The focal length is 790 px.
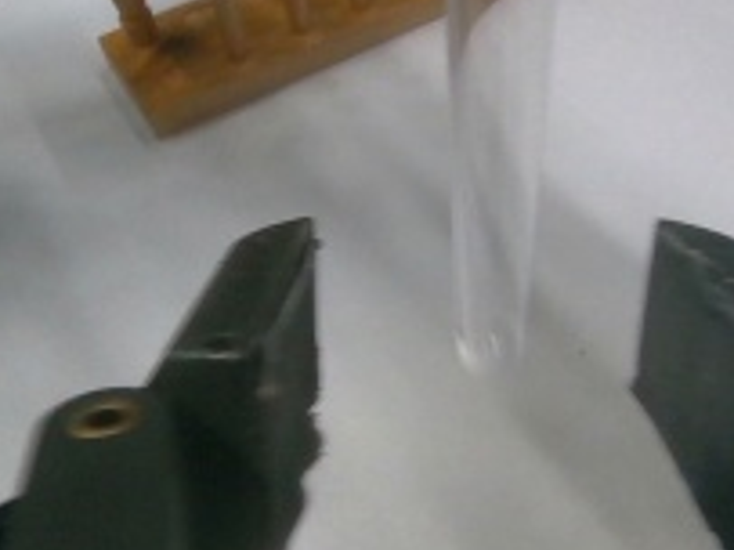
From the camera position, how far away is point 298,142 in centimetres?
31.4

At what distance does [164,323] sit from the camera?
10.40 inches

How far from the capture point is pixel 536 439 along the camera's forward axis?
222mm

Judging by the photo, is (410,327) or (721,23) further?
(721,23)

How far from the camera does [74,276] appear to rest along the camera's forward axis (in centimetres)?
28.3

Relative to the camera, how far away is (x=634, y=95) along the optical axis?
309mm

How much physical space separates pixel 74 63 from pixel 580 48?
0.232m

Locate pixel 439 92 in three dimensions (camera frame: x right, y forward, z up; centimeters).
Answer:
(3.0, 32.5, 7.6)

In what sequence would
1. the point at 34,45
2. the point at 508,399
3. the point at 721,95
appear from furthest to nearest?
the point at 34,45, the point at 721,95, the point at 508,399

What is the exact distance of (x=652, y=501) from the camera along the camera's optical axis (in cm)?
20.6

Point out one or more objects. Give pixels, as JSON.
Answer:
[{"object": "tube", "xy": [504, 81]}]

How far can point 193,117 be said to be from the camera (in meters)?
0.325

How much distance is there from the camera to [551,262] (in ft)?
0.855

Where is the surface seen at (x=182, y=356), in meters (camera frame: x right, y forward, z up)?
(-0.017, 0.076, -0.008)

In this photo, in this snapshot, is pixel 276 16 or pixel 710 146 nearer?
pixel 710 146

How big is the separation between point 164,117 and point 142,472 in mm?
274

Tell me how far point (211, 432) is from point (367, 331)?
0.175 meters

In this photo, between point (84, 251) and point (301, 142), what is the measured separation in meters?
0.091
